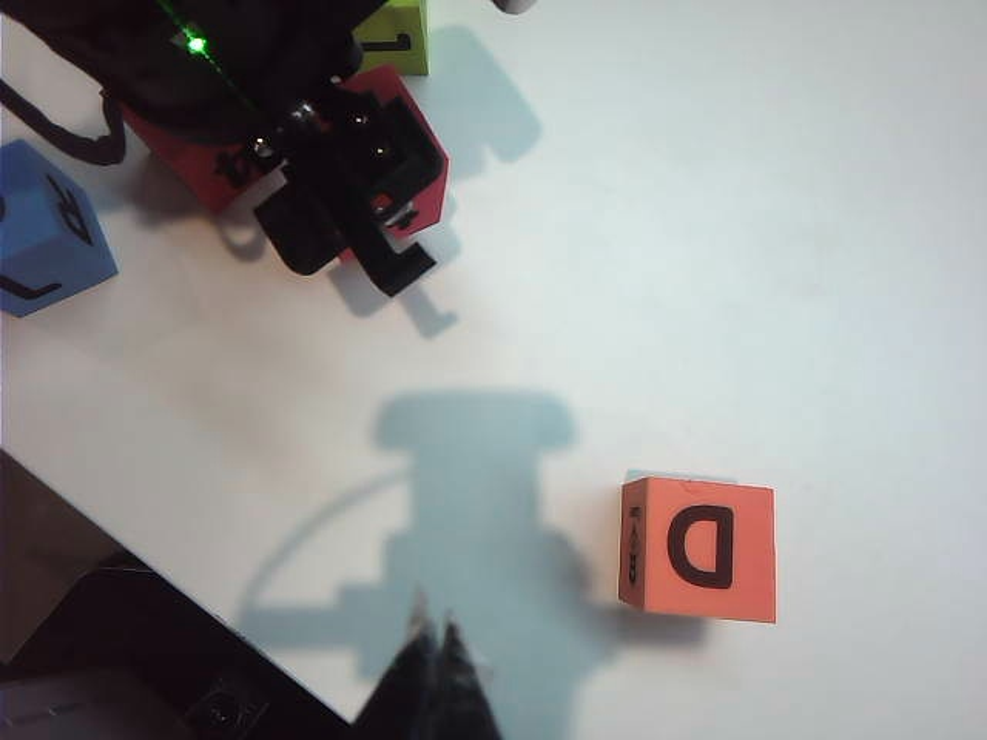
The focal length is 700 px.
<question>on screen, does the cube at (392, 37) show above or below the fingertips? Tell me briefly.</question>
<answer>In the picture, the cube at (392, 37) is above the fingertips.</answer>
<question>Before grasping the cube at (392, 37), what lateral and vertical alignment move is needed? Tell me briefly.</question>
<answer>Shift 2.0 in to the left and 1.6 in up.</answer>
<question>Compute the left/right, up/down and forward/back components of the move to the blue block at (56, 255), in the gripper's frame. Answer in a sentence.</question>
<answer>Shift 7.5 in to the left, 1.4 in down and 8.7 in forward.</answer>
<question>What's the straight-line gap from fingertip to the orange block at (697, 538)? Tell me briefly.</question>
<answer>The orange block at (697, 538) is 7.8 in away.</answer>
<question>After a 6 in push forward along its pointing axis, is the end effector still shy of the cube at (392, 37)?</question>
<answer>Yes</answer>
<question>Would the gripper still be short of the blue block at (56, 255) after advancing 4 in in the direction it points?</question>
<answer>Yes</answer>
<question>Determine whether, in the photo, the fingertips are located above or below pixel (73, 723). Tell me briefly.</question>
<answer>In the photo, the fingertips are above pixel (73, 723).</answer>
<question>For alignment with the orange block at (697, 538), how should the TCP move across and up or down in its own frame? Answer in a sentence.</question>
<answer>Move the gripper 3.2 in to the right and 4.6 in down.</answer>
